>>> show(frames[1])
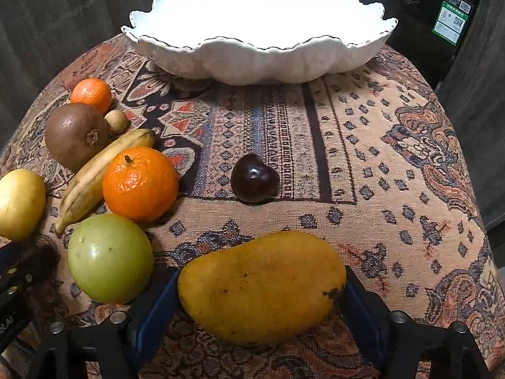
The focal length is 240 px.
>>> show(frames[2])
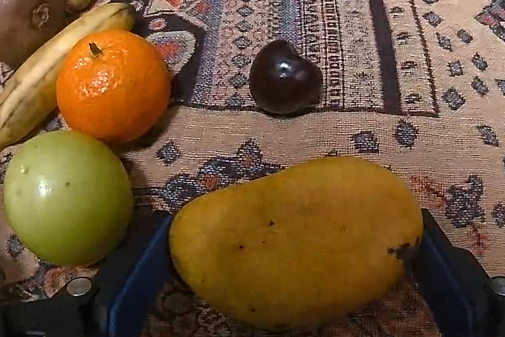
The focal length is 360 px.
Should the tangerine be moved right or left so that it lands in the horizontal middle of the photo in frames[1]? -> right
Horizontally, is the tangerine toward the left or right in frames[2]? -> left
